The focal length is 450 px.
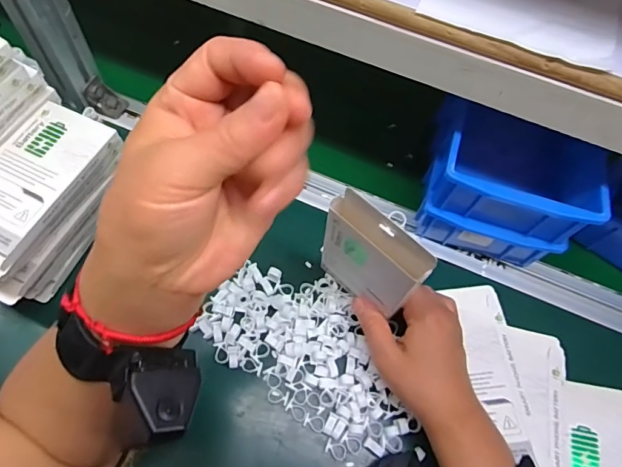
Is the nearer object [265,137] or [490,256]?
[265,137]

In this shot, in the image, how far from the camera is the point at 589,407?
1.340 ft

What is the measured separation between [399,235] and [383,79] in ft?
0.95

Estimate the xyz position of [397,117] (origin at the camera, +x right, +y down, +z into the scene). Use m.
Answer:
(0.101, -0.136, 0.527)

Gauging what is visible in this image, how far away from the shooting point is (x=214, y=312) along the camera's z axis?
1.372 ft

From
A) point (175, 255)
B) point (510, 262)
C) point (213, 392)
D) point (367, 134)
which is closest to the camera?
point (175, 255)

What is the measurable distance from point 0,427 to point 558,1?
1.538 ft

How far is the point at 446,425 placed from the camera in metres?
0.34

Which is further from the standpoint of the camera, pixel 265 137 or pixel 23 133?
pixel 23 133

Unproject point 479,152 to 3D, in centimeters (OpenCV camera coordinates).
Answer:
(17.2, -8.3, 46.3)

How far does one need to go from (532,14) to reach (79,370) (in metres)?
0.36

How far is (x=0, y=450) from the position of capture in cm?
27.3

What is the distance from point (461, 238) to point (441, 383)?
16.0cm

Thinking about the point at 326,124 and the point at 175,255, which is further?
the point at 326,124

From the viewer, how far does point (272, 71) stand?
0.533 feet

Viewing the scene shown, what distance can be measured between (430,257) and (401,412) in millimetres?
176

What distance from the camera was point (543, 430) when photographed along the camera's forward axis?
40.4cm

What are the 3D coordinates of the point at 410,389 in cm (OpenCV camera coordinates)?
(7.7, 11.8, 35.9)

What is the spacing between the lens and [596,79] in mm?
293

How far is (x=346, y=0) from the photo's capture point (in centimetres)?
30.9

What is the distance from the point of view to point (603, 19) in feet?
1.02

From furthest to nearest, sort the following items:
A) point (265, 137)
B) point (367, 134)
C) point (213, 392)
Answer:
point (367, 134) → point (213, 392) → point (265, 137)

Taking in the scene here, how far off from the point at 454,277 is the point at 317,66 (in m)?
0.28
